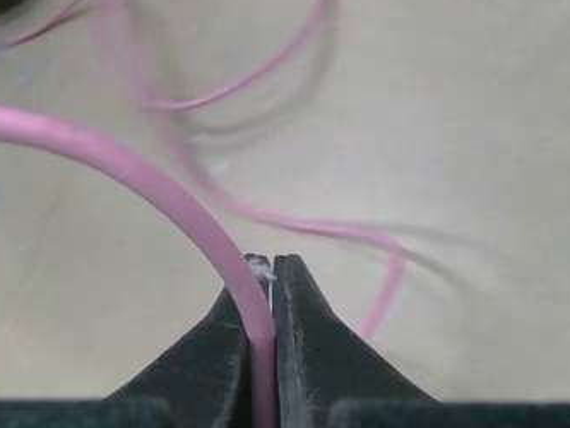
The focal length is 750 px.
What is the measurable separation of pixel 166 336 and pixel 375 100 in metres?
0.15

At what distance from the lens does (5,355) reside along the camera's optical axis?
0.40m

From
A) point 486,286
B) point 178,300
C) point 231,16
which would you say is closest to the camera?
point 486,286

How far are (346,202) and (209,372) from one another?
0.25 metres

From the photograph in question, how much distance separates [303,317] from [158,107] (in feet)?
0.99

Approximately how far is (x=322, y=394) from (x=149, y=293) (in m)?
0.30

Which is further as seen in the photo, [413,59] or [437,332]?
[413,59]

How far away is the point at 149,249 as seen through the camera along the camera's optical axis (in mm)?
374

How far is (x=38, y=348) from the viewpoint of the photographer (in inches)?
15.40

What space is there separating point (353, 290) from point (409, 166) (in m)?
0.06

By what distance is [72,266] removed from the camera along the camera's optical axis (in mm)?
393

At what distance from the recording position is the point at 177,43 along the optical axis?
0.40m

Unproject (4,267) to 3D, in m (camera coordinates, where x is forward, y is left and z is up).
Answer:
(0.415, 0.157, -0.030)

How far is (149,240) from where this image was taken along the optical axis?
1.229 ft

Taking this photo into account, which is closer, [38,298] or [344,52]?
[344,52]

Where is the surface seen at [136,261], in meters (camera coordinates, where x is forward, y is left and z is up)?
(0.375, 0.075, -0.024)

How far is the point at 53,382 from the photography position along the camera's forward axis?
381 millimetres

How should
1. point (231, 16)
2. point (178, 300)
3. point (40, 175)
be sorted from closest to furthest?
1. point (178, 300)
2. point (231, 16)
3. point (40, 175)

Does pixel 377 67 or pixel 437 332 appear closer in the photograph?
pixel 437 332

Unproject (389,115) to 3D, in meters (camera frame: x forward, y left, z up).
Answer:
(0.332, -0.046, 0.044)

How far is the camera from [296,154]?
1.143 feet

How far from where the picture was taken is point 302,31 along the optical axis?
0.36 meters

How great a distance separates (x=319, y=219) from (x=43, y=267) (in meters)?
0.16
